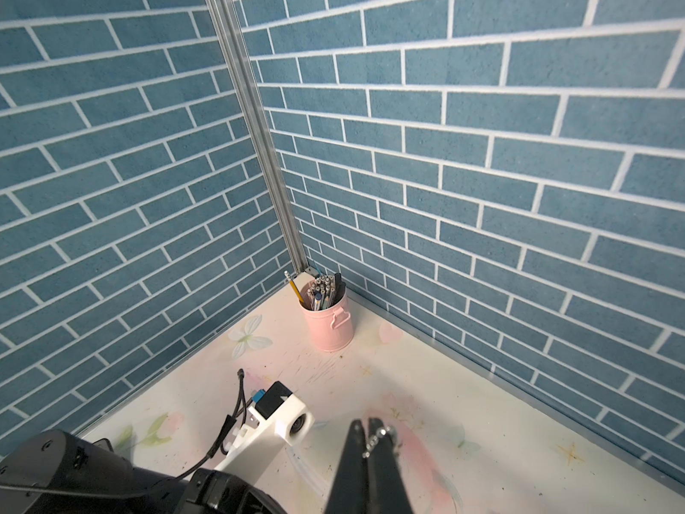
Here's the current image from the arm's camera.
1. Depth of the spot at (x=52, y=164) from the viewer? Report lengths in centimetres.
46.6cm
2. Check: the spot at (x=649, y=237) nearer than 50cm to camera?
yes
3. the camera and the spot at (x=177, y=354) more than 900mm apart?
no
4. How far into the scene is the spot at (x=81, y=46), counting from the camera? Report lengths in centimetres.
45.1cm
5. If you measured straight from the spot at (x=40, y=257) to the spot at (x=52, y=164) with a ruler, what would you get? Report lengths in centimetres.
13.8cm
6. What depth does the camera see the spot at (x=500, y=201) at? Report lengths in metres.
0.353m
